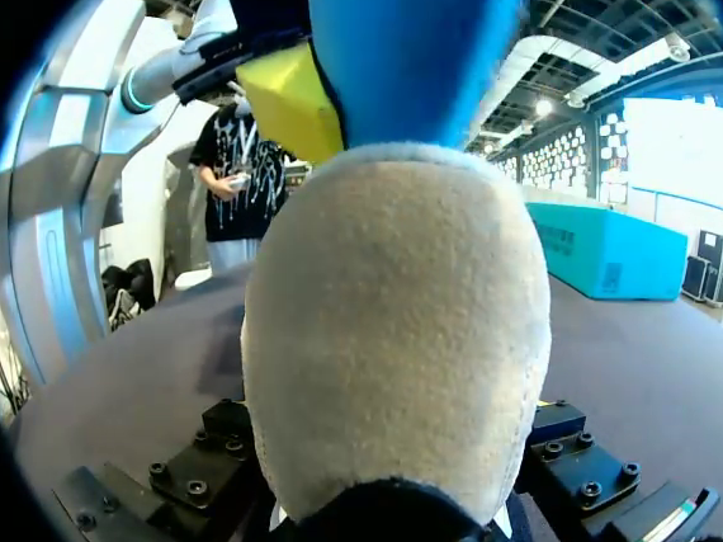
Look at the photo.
Prompt: Please determine whether point x=198, y=263 is closer to the camera than the insole @ x=396, y=321. True or false?
Response: false

Prompt: Now determine: point x=214, y=291 or point x=610, y=342, which is farther from the camera?
Response: point x=214, y=291

Prompt: i need the depth for point x=606, y=288
Answer in m. Number only.
Response: 0.280

Prompt: Give the depth of point x=171, y=316 relative to the camera. Answer in m. Number only.
Response: 0.270

Prompt: I'd like the distance from the camera to point x=576, y=330. Answer in m. Number only.
Response: 0.212

Prompt: Based on this photo, what's the distance between the insole @ x=396, y=321 and point x=214, y=291, in m? Number only.
Response: 0.391

Prompt: How far away from the viewer does point x=348, y=375 sit, in m? Number only.
Response: 0.047

